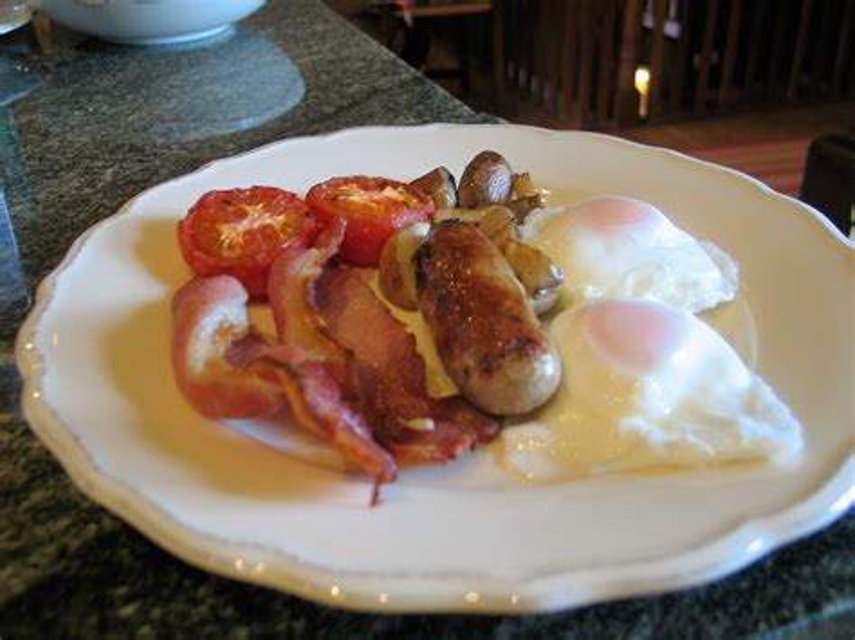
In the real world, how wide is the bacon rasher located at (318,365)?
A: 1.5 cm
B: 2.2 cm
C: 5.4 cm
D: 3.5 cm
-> C
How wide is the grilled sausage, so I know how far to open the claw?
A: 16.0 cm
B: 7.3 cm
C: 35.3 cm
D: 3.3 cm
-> D
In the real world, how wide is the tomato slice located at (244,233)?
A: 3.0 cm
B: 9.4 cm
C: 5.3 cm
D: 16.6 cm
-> C
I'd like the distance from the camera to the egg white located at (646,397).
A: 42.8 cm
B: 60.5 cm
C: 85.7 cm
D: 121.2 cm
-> A
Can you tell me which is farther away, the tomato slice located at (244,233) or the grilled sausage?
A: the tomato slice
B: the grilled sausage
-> A
